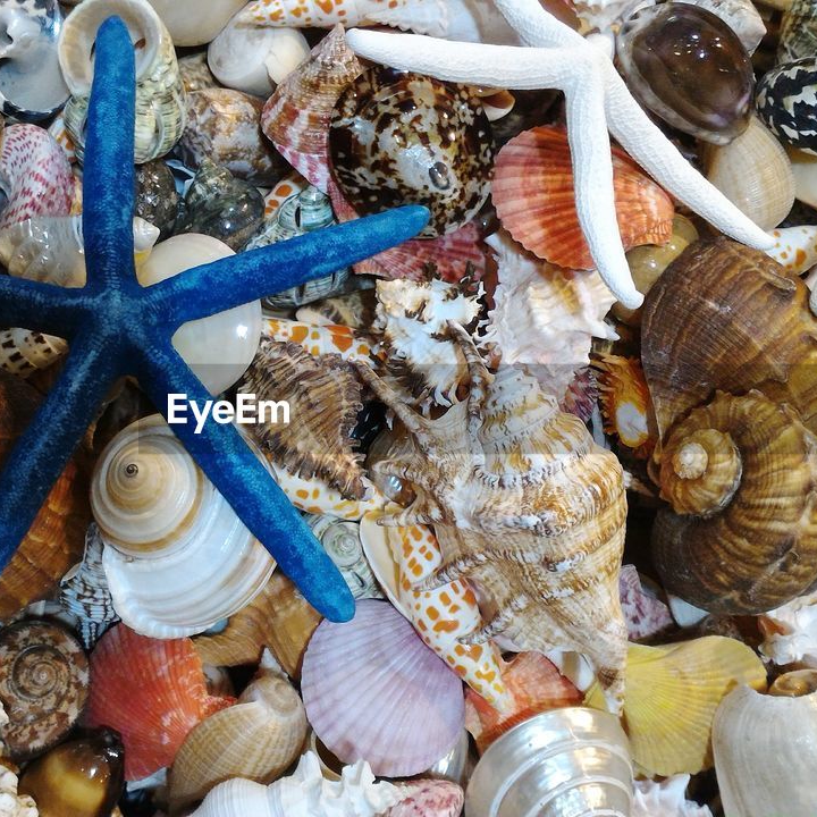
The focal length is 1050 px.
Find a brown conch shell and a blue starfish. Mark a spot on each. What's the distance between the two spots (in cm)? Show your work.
Brown conch shell: at (518, 510), depth ≈ 21.2 cm
Blue starfish: at (100, 350), depth ≈ 17.9 cm
Difference in the image plane ≈ 8.2 cm
Depth difference = 21.2 − 17.9 = 3.3 cm
Straight-line distance = √(difference in the image plane² + depth difference²) = √(8.2² + 3.3²) = 8.8 cm
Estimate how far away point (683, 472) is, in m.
0.219
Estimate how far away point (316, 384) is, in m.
0.221
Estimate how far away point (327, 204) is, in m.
0.242
